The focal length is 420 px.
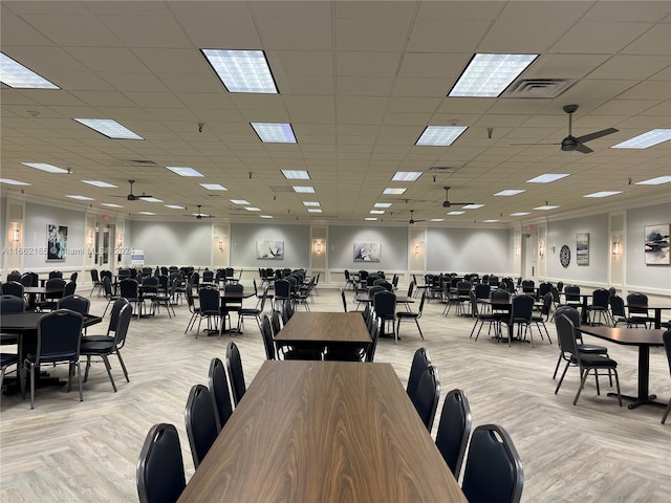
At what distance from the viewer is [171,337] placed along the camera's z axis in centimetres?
800

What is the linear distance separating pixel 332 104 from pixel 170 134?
2926 millimetres

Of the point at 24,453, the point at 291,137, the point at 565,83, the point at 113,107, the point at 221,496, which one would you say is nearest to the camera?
the point at 221,496

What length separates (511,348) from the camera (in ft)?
25.6

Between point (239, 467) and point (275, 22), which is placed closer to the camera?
point (239, 467)

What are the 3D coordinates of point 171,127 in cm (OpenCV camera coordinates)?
(-242, -183, 621)

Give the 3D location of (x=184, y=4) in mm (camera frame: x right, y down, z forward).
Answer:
(-1145, -1867, 3189)

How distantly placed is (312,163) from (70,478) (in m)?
6.58

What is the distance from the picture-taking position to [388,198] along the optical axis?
508 inches

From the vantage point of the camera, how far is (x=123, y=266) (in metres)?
20.2

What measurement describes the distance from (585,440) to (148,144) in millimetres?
7314

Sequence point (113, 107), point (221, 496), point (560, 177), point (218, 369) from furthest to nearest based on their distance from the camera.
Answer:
1. point (560, 177)
2. point (113, 107)
3. point (218, 369)
4. point (221, 496)

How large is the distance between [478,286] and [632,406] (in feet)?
22.2

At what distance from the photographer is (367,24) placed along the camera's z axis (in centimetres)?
340

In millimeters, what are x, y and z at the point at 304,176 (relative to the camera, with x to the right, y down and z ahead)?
(-719, -1742, 9805)

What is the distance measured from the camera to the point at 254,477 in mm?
1390

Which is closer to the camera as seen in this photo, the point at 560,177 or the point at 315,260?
the point at 560,177

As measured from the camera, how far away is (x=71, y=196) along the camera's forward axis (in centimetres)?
1400

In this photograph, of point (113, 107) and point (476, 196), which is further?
point (476, 196)

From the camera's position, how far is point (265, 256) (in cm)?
2102

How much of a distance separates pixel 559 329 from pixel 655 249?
8353mm

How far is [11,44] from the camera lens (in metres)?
3.87

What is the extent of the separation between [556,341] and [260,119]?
711cm
